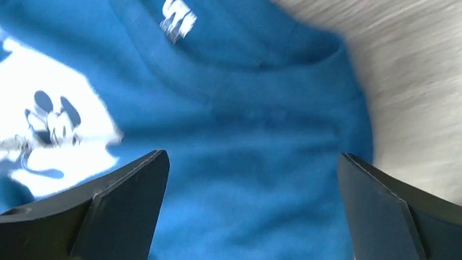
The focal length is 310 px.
(1) Where's the blue t-shirt at pixel (142, 47) relative to the claw, left or right?
a. right b. left
Solution: b
(2) What's the approach-axis offset to the blue t-shirt at pixel (142, 47) from the fingertips?
a. 82 millimeters b. 135 millimeters
Solution: a
